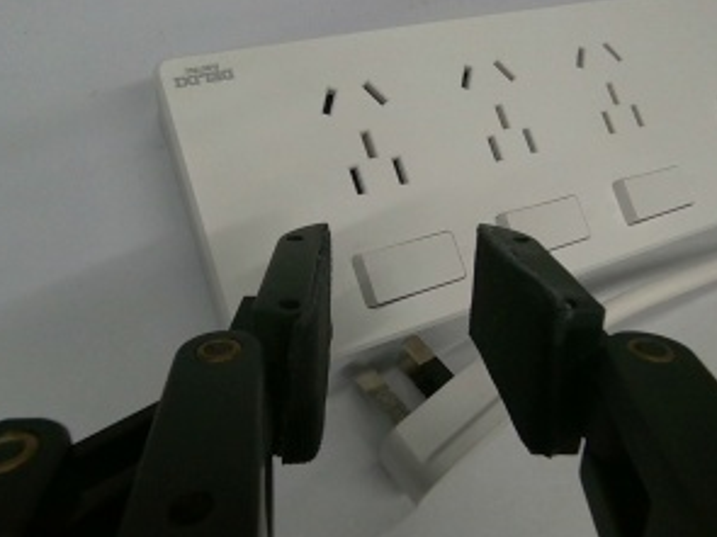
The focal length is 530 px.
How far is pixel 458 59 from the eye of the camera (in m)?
0.159

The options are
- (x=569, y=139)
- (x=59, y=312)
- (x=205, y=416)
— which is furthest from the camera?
(x=569, y=139)

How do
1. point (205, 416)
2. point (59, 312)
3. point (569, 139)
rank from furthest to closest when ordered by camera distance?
point (569, 139)
point (59, 312)
point (205, 416)

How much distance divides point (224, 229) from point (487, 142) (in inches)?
3.16

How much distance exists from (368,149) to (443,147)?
0.023m

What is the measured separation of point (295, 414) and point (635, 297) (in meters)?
0.127

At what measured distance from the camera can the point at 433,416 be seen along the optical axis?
0.127 m

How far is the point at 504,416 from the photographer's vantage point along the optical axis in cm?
12.6

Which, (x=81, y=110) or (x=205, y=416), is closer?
(x=205, y=416)

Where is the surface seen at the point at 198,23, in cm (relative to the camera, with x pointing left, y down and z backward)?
(5.0, -7.7, -16.6)

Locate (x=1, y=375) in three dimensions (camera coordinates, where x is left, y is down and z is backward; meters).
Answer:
(0.090, 0.027, -0.133)

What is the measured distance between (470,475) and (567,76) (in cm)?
13.0

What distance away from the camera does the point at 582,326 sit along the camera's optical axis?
0.075 metres

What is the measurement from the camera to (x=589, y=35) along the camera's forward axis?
0.572 ft

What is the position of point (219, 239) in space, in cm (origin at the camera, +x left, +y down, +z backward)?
(3.4, -0.7, -13.0)

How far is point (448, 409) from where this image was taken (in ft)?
0.420

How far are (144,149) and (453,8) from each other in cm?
12.1

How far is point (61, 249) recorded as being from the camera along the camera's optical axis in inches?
5.62

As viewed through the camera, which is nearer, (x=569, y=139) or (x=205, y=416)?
(x=205, y=416)

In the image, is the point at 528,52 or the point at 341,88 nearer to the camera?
the point at 341,88

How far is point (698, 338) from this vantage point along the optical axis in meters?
0.192

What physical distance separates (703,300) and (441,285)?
0.120 metres

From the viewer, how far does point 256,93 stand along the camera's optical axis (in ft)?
0.458
